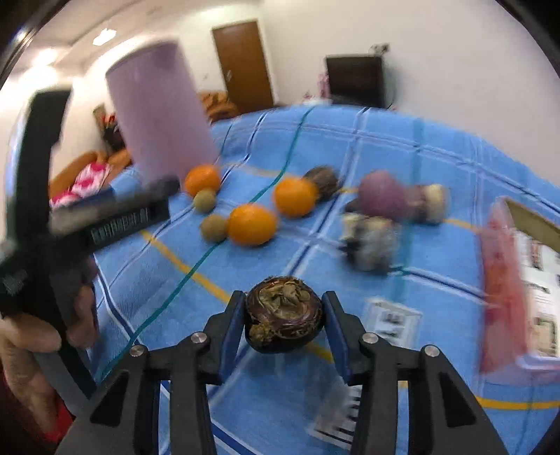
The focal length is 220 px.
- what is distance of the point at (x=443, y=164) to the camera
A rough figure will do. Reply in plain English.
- The point at (x=443, y=164) appears at a camera distance of 19 centimetres.
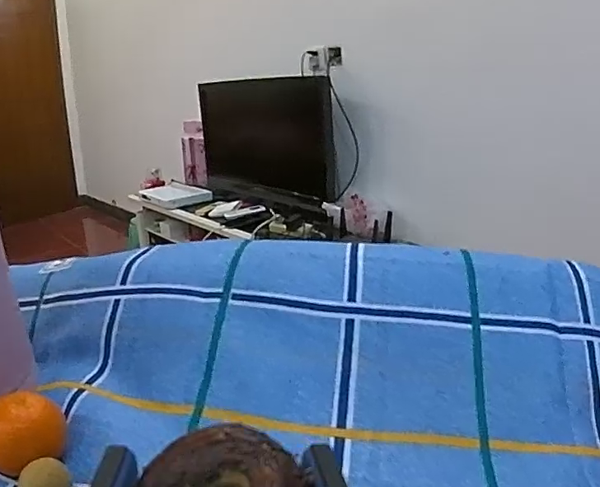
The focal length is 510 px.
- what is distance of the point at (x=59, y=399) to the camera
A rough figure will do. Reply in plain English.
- The point at (x=59, y=399) appears at a camera distance of 27 centimetres.
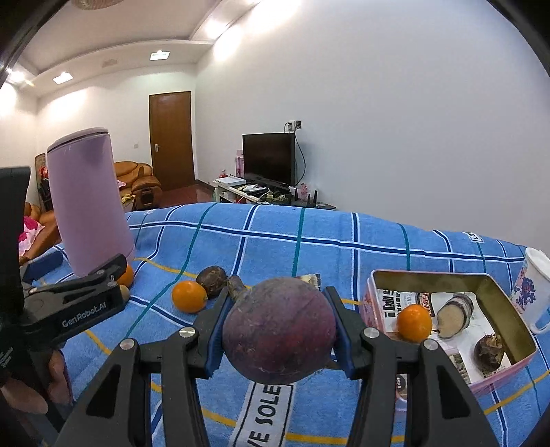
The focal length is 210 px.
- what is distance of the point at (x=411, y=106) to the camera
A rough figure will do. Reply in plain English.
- The point at (x=411, y=106) appears at a camera distance of 87 centimetres.
